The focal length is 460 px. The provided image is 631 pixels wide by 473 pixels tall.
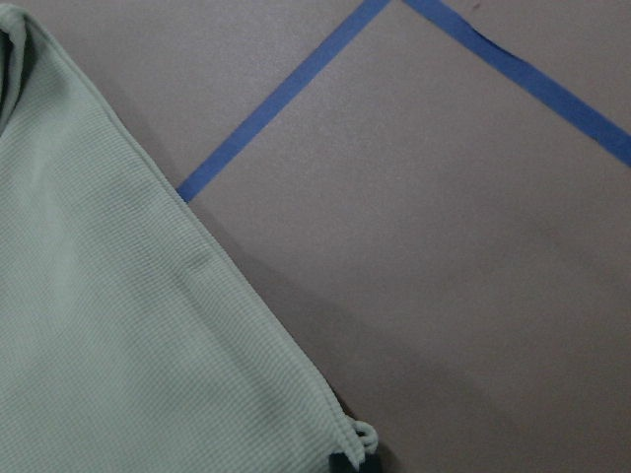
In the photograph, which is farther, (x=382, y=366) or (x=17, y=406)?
(x=17, y=406)

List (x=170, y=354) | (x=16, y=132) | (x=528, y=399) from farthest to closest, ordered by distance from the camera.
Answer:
(x=16, y=132) → (x=170, y=354) → (x=528, y=399)

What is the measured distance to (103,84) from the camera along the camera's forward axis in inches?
9.66

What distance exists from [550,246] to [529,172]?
0.030 meters

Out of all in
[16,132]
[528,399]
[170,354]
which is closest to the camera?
[528,399]

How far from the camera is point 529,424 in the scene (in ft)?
0.527

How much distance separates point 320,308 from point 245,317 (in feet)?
0.101

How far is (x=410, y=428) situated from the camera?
0.170 meters

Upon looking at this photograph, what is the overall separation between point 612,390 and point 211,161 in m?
0.186

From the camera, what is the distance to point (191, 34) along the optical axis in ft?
0.779

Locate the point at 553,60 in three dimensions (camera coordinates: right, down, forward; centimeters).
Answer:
(9.7, -7.1, 18.6)

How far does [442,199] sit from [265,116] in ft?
0.298

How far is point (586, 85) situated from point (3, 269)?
27.9 centimetres

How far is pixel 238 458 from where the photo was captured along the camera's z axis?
0.167 m

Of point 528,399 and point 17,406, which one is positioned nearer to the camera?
point 528,399

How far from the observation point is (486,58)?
0.635 ft

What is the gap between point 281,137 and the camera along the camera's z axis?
0.691ft

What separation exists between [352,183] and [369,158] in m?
0.013

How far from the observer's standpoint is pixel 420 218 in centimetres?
18.6

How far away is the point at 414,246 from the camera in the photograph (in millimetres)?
184

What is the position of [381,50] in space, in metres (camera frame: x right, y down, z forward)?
(0.029, -0.084, 0.207)

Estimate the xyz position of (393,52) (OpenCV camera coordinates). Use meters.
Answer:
(0.035, -0.082, 0.205)

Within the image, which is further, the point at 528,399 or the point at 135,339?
the point at 135,339
